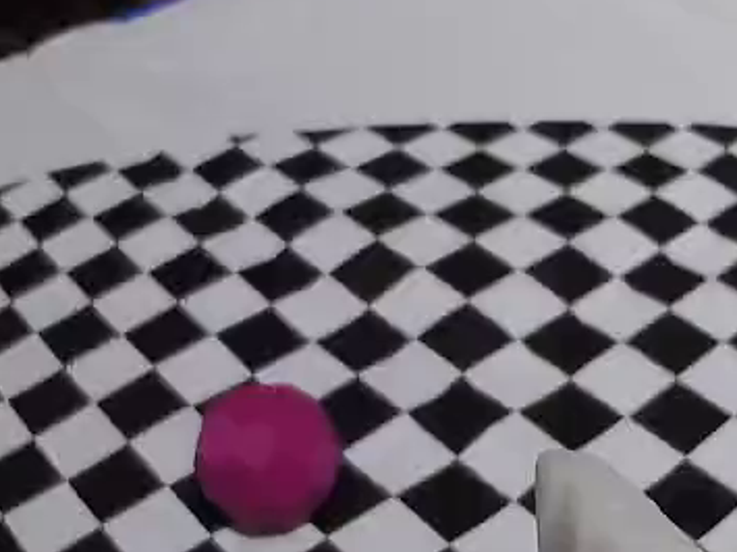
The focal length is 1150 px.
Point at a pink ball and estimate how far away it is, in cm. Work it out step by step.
Location: (268, 449)
Edges: (267, 387), (267, 532)
Size in pixels = 532 - 387 = 145 px
True size ~ 3.3 cm
Depth = focal length * true size / size in pixels = 1150 * 3.3 / 145 = 26.2 cm
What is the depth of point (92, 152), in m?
0.40
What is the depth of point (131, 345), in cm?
31.8
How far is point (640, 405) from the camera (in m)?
0.29
